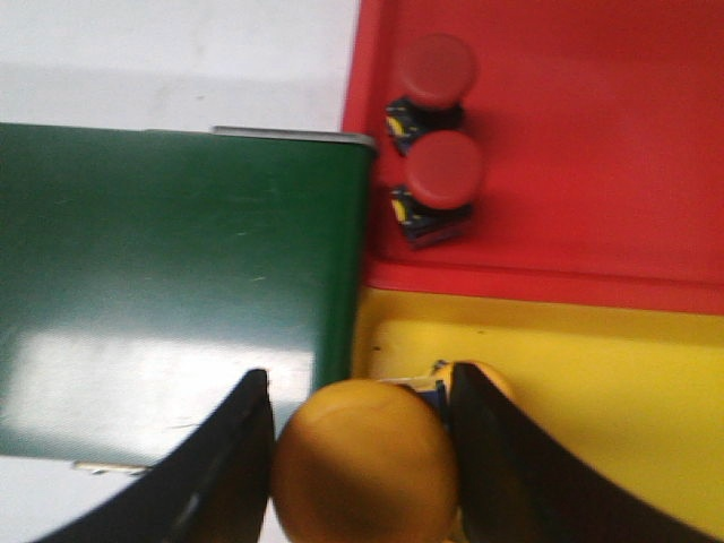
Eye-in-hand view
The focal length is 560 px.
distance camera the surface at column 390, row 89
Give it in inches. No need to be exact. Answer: Approx. 14 inches.
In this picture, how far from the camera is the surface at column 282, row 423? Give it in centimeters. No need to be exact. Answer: Approx. 23 centimeters.
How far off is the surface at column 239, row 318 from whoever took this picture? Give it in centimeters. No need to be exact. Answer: Approx. 25 centimeters.
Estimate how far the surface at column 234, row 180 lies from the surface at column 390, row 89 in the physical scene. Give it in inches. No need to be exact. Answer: Approx. 5 inches.
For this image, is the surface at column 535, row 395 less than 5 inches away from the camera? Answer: No.
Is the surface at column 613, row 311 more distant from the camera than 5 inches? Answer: Yes.
